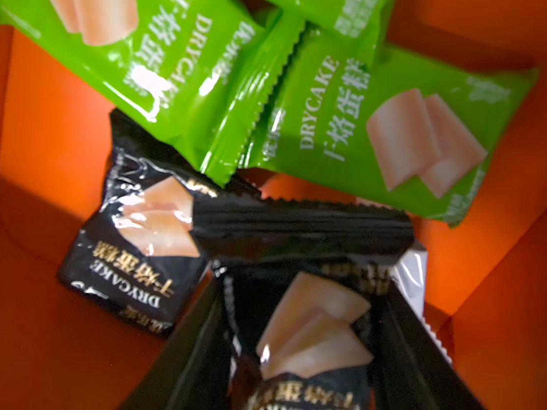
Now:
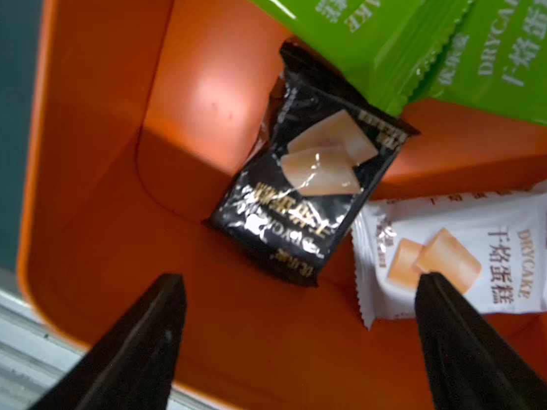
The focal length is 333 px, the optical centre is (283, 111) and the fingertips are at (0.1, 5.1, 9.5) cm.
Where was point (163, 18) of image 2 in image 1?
[1, 70]
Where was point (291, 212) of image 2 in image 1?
[135, 270]
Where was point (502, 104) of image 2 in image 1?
[327, 177]
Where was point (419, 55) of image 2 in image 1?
[236, 128]
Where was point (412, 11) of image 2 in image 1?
[217, 89]
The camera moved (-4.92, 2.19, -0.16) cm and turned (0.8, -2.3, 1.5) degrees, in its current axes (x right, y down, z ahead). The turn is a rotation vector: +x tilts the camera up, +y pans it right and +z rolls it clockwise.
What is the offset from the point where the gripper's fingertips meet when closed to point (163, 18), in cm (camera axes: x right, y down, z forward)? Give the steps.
Same point in image 1: (1, 70)
Lens distortion: small
Corrected for the turn = (1, 70) rotated by (-0.8, 2.3, -1.5) degrees = (23, 83)
Disparity in x = 23 - 163 = -140 px
Pixels from centre = 23 - 283 = -260 px
Depth = (focal length · move right - pixels from centre · move ahead) / disparity = (333 · (-4.92) - (-260) · (-0.16)) / (-140) = (-1638.36 - 41.6) / (-140) = -1679.96 / (-140) = 12.0 cm
Right of the camera ≈ -4.3 cm
Down from the camera ≈ -3.1 cm
Offset = (right, down, depth) - fingertips = (-4.3, -3.1, 12.0) - (0.1, 5.1, 9.5) = (-4.4, -8.2, 2.5) cm
Would closing now pinch that exact spot? no
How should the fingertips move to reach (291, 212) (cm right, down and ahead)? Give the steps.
Same point in image 1: (135, 270)
Lens distortion: small
Corrected for the turn = (135, 270) rotated by (-0.8, 2.3, -1.5) degrees = (154, 277)
Disparity in x = 154 - 291 = -137 px
Pixels from centre = 154 - 283 = -129 px
Depth = (focal length · move right - pixels from centre · move ahead) / disparity = (333 · (-4.92) - (-129) · (-0.16)) / (-137) = (-1638.36 - 20.64) / (-137) = -1659 / (-137) = 12.1 cm
Right of the camera ≈ 0.3 cm
Down from the camera ≈ 3.4 cm
Offset = (right, down, depth) - fingertips = (0.3, 3.4, 12.1) - (0.1, 5.1, 9.5) = (0.2, -1.7, 2.6) cm
Would closing now pinch that exact spot? no
